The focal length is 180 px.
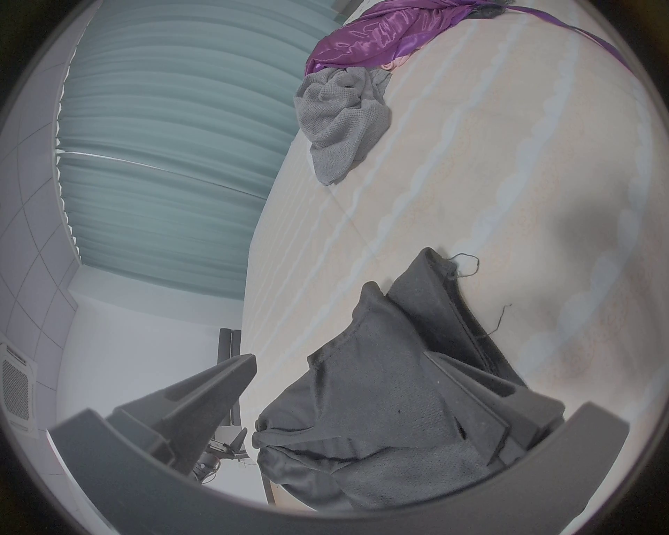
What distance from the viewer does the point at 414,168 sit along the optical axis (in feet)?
0.50

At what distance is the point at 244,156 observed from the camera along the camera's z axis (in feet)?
3.95

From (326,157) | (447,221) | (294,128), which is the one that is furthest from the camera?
(294,128)

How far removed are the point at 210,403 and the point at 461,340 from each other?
0.13m

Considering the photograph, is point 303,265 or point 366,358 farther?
point 303,265

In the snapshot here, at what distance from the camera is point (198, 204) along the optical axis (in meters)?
1.38

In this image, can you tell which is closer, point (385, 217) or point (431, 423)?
point (431, 423)

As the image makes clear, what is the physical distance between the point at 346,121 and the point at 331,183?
11.0cm

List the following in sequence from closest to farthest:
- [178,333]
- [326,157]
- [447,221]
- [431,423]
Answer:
1. [431,423]
2. [447,221]
3. [326,157]
4. [178,333]

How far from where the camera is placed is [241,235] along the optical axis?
1.76 m

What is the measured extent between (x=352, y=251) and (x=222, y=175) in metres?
1.60

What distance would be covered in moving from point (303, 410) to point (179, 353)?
242.0cm

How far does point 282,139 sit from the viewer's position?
1190 mm

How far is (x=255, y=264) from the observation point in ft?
2.96

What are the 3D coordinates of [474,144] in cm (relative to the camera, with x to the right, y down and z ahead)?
(11.1, -9.6, 10.2)

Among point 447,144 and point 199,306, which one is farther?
point 199,306

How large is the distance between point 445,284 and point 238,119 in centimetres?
159.5

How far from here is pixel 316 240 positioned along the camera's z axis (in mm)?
303

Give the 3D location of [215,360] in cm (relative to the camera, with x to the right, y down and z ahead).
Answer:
(-145.9, 114.6, 181.8)

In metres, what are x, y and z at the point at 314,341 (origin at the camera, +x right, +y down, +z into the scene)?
(-0.027, 0.103, 0.240)

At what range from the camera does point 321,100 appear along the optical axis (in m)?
0.21

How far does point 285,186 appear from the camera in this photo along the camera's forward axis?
0.69m

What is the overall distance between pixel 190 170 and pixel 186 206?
1.207 feet
